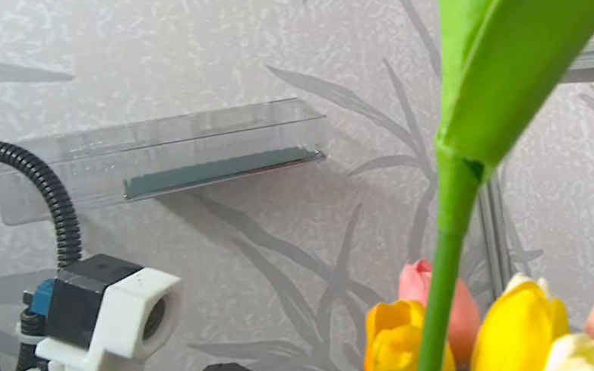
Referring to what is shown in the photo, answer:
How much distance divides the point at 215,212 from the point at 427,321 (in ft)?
2.293

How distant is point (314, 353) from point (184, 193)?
0.305 meters

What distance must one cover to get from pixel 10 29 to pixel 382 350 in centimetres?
65.9

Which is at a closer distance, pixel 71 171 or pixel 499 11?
pixel 499 11

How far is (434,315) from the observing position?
88 mm

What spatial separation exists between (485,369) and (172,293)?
156mm

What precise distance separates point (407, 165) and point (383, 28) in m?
0.216

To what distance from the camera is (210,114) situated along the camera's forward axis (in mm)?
754

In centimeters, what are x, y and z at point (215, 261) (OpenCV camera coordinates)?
(-10.4, 9.7, 78.5)

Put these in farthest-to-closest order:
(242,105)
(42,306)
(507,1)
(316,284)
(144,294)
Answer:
(316,284) → (242,105) → (42,306) → (144,294) → (507,1)

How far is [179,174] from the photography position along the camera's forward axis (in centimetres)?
68.3

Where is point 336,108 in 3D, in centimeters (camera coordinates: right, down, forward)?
(6.6, -11.3, 80.3)

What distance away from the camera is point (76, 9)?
0.699 metres

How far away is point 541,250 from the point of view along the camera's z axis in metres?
0.795

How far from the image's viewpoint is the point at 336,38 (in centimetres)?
78.9

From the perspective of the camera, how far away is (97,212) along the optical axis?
0.739m

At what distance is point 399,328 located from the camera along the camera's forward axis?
0.180 meters

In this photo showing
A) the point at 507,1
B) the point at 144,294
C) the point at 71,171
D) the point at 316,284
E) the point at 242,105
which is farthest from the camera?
the point at 316,284

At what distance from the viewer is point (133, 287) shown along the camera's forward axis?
26.1 centimetres

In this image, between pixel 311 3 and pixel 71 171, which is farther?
pixel 311 3

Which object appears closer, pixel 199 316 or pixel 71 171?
pixel 71 171

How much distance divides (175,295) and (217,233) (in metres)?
0.507

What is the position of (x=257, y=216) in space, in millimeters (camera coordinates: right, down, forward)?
(-48, 40, 792)
